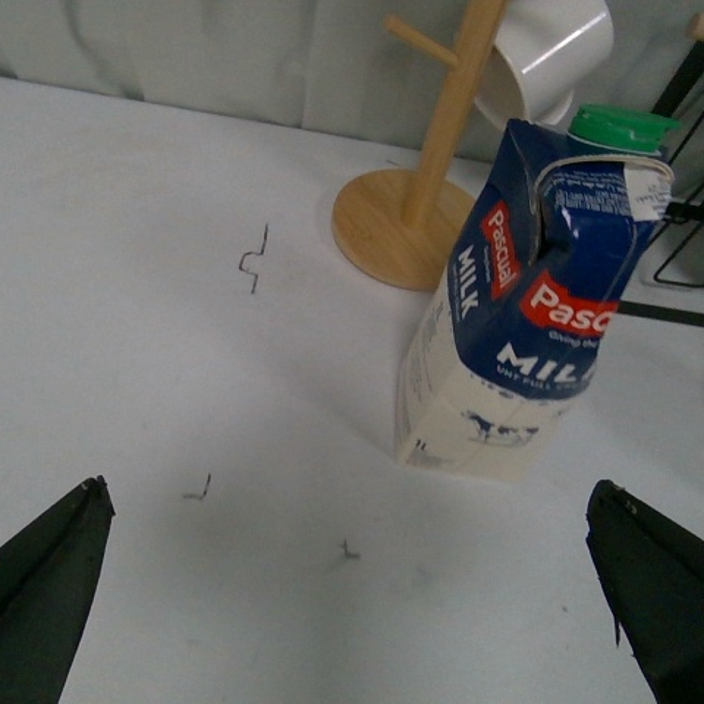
The approach-axis offset between the TCP and the wooden mug tree seen at (399, 219) is 36 cm.
Laterally, the wooden mug tree seen at (399, 219) lies away from the gripper tips by 8 cm to the right.
To line the gripper up with the green cap seen at (618, 128) in its own frame, it must move 4 cm up.
Distance from the claw tips to the cup seen at (550, 43) is estimated at 34 cm.
